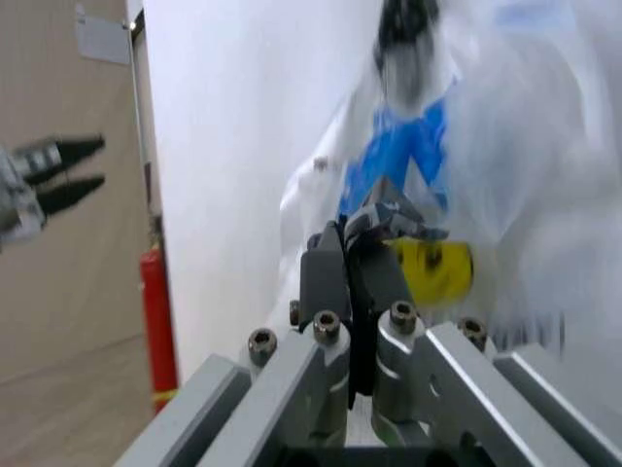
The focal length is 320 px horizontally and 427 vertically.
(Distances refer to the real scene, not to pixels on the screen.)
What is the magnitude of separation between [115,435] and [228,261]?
66.3 centimetres

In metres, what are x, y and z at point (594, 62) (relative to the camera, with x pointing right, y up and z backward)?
(0.231, 0.104, -0.254)

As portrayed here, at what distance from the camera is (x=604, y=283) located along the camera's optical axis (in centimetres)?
24.1

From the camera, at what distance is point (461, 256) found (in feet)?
1.059

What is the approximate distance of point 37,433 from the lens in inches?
40.52

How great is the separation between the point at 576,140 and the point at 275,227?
0.437 m

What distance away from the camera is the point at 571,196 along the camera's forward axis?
0.252m

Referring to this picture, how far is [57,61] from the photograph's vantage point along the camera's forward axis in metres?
1.526

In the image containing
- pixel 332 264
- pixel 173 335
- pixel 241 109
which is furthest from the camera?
pixel 173 335

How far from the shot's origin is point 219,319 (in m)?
0.734

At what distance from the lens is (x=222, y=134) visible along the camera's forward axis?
0.693 metres

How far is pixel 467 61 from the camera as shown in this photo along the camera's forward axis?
1.064 ft

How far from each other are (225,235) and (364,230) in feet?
1.999

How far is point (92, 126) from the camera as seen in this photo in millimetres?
1654

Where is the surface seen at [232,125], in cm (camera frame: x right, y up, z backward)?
(-15.9, 17.4, -66.7)

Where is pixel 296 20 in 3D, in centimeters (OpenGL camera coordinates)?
(-1.9, 27.1, -53.2)

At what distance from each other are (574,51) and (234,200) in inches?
22.09

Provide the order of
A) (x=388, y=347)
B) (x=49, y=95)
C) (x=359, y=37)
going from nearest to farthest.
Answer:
(x=388, y=347)
(x=359, y=37)
(x=49, y=95)

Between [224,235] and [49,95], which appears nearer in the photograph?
[224,235]

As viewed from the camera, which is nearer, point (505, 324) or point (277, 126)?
point (505, 324)

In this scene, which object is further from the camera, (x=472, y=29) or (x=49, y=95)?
(x=49, y=95)

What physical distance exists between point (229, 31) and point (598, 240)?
2.150 ft

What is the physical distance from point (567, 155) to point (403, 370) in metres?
0.257
